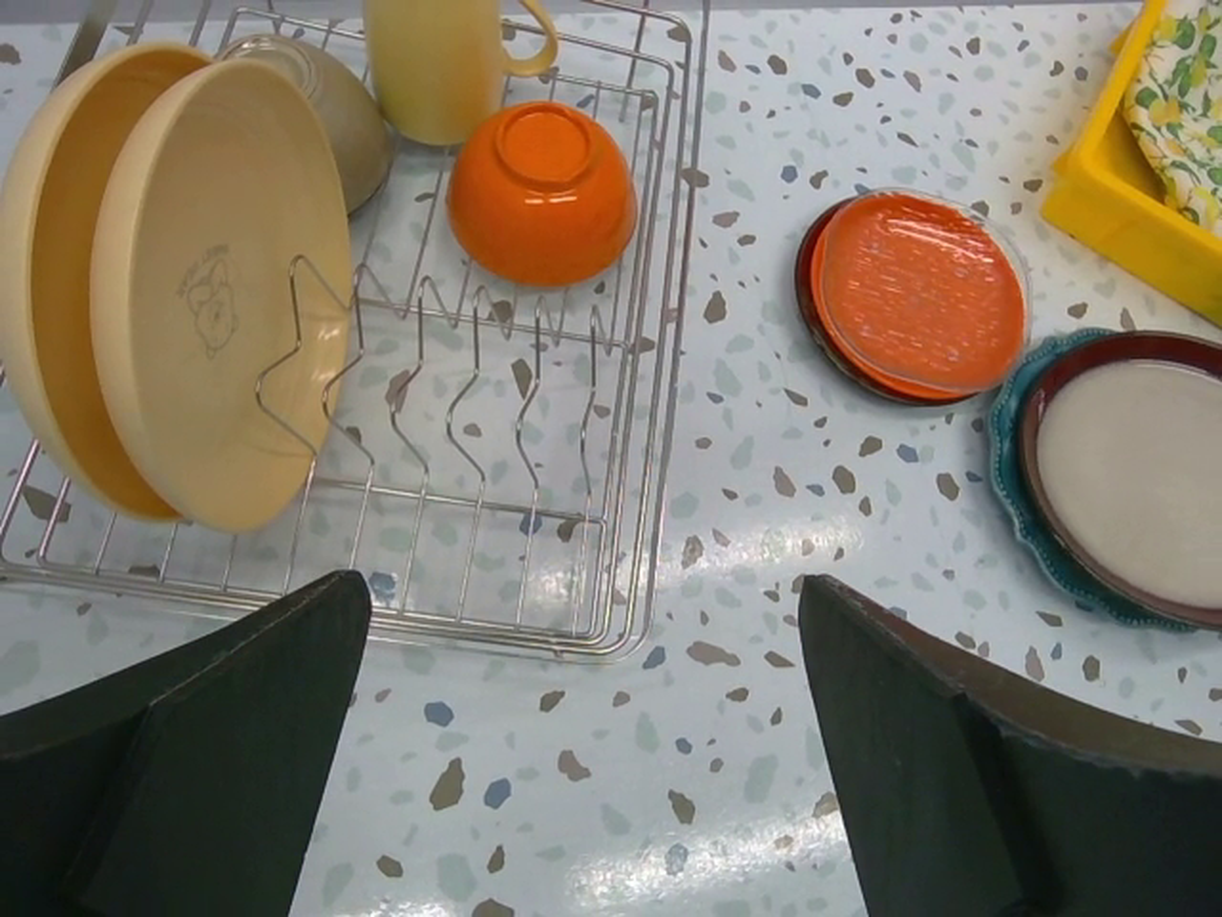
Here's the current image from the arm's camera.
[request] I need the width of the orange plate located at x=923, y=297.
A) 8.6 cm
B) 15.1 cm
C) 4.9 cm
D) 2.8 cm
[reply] B
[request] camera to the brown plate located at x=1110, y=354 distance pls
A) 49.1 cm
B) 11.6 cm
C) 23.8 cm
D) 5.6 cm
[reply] A
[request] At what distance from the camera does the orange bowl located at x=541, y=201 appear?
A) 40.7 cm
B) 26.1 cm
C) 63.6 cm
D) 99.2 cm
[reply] A
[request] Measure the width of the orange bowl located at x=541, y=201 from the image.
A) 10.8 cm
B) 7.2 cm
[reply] A
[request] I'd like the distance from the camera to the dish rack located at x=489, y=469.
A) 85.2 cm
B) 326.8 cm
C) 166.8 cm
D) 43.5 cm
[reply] D
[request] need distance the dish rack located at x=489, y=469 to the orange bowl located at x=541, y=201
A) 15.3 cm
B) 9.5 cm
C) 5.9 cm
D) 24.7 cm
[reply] A
